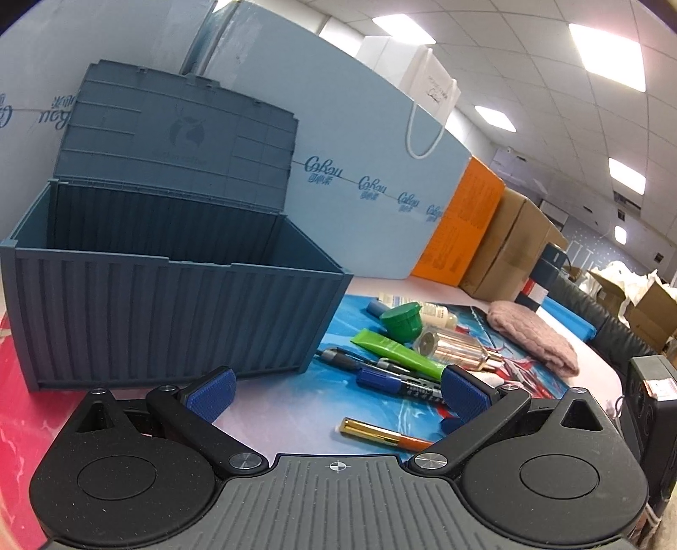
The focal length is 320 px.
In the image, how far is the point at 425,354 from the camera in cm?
33.3

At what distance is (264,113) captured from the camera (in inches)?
9.58

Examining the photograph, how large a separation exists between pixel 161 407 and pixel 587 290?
2262 millimetres

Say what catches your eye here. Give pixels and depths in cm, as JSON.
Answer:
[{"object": "cardboard box", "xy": [508, 250], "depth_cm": 66.7}, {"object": "pen", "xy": [381, 434], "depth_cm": 20.6}, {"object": "light blue foam board", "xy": [360, 127], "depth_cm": 33.2}, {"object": "orange box", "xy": [470, 220], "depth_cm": 63.7}, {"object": "blue container-style box", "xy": [169, 305], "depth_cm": 14.5}, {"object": "pink knitted cloth", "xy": [533, 334], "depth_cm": 52.3}]

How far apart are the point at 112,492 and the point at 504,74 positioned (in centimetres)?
390.3

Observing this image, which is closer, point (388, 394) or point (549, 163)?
point (388, 394)

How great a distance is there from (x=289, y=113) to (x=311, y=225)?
0.147 metres

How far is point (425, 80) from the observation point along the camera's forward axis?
0.361 m

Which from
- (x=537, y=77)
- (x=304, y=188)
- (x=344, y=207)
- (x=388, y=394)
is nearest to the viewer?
(x=388, y=394)

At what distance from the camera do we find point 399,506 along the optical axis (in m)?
0.048

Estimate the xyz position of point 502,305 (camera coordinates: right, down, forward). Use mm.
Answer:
(339, 27, 597)

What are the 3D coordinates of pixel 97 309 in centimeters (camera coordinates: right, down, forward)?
(-11.7, 0.8, 12.0)

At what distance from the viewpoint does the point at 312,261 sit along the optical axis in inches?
9.47

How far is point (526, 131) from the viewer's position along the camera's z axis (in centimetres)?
368.9

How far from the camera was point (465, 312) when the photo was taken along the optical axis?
0.584m

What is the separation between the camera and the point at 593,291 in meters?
1.560

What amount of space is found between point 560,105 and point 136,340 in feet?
12.696

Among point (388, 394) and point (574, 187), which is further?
point (574, 187)
